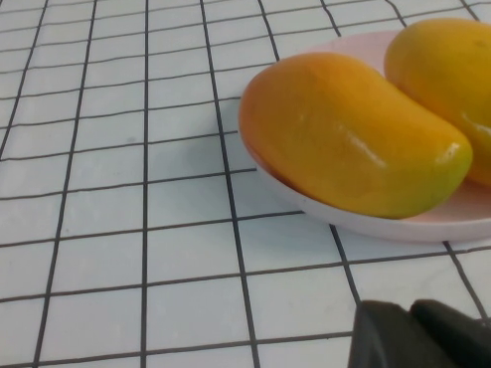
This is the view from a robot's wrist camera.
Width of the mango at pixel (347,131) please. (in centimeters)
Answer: I'd say 6.7 cm.
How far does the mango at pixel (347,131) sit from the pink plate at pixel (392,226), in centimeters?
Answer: Roughly 4.9 cm.
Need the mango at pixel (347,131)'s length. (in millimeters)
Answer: I'd put the mango at pixel (347,131) at 117 mm.
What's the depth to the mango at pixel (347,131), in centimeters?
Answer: Maybe 27.6 cm.
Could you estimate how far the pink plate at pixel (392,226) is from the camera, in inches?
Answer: The pink plate at pixel (392,226) sits about 11.0 in away.
